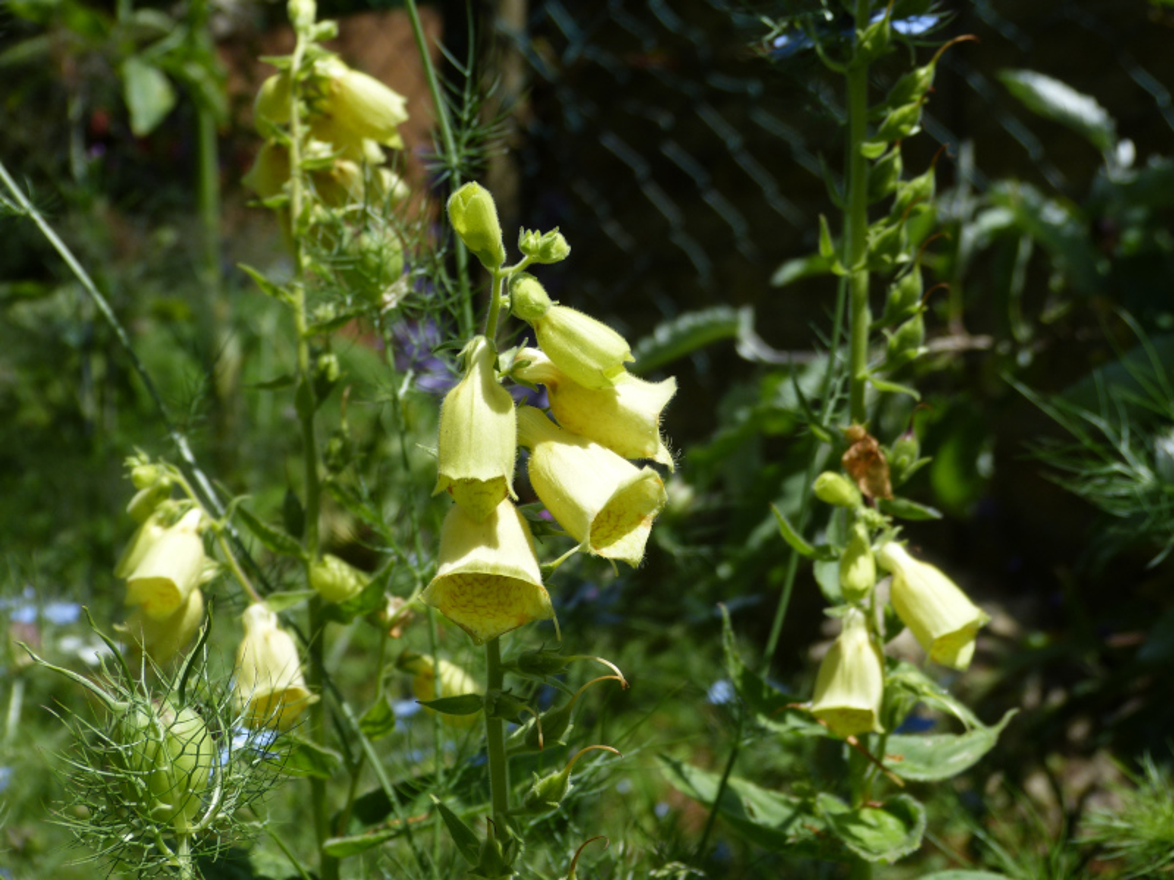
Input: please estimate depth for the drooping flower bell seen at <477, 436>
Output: Approximately 0.377 metres.
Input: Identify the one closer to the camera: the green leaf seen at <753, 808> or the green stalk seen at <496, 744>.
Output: The green stalk.
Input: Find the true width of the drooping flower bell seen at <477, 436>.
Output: Approximately 0.019 metres.
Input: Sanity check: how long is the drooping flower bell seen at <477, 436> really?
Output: Approximately 0.045 metres.
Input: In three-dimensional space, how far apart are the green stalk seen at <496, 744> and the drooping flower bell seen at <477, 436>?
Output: Approximately 0.082 metres.
